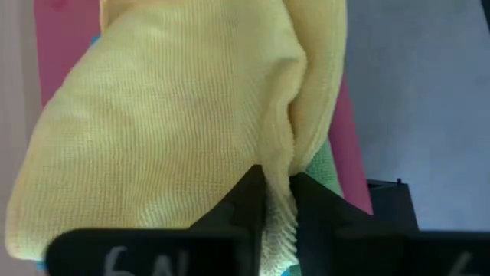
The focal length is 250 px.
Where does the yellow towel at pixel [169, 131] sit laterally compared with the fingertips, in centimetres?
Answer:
left by 4.8
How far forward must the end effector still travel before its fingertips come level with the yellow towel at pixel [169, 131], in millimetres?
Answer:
23
